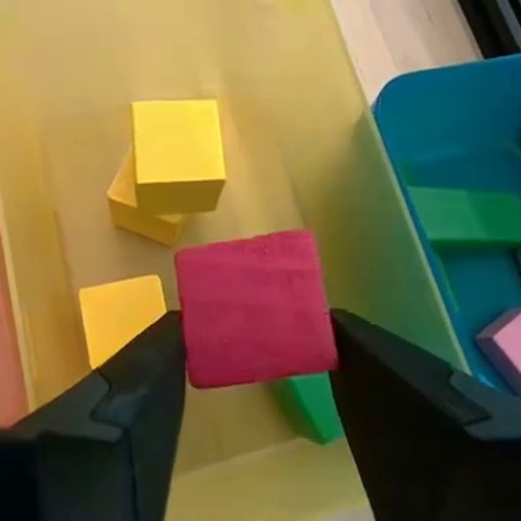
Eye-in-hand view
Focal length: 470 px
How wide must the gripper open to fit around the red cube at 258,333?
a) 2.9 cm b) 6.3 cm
a) 2.9 cm
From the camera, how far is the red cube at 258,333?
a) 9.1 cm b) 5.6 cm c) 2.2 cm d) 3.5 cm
a) 9.1 cm
